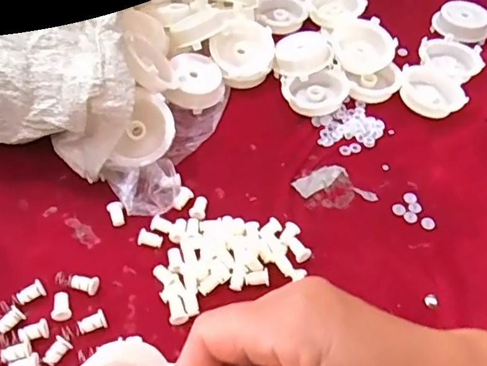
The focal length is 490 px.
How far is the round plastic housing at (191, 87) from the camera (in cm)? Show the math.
Edge pixels: (163, 92), (225, 92)
Actual span ≈ 5.4 cm
Span in the image = 225 - 163 = 62 px
Depth = focal length × actual span / span in the image = 490 × 5.4 / 62 = 42.7 cm
